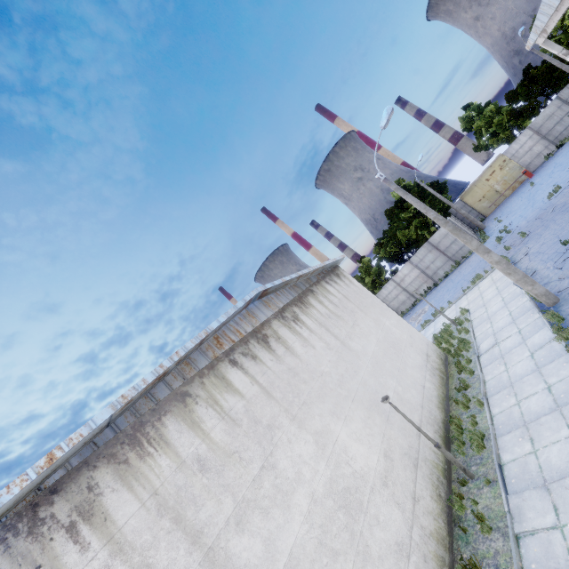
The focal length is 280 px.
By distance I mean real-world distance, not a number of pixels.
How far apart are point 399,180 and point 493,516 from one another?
40860 millimetres

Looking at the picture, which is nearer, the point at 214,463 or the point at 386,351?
the point at 214,463

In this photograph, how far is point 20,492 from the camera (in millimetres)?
4090

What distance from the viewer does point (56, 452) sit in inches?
179

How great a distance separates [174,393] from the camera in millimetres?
6781

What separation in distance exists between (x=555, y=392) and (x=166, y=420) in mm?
10801

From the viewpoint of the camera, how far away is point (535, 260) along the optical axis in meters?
15.5

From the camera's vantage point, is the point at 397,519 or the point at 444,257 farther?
the point at 444,257

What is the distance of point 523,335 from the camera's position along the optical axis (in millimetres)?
11617

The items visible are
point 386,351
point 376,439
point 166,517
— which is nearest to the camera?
point 166,517

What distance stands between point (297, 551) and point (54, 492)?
461cm

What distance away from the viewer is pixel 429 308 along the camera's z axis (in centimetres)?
2581

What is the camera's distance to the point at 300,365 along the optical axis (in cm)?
953

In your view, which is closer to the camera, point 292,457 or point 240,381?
point 292,457

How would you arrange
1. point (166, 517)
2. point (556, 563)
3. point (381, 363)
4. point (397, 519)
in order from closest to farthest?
1. point (166, 517)
2. point (556, 563)
3. point (397, 519)
4. point (381, 363)

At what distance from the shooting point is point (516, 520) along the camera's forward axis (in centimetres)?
664

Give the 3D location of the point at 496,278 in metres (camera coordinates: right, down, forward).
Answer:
(13.49, -0.37, 18.09)

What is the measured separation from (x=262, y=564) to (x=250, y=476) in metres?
1.43

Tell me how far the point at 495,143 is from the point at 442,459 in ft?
141

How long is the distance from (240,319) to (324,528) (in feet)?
19.4

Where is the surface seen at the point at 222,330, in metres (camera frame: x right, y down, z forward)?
(-1.95, 1.44, 8.96)

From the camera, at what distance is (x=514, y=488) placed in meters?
7.33

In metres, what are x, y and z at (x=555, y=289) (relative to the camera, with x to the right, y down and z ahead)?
(11.52, 0.21, 12.10)
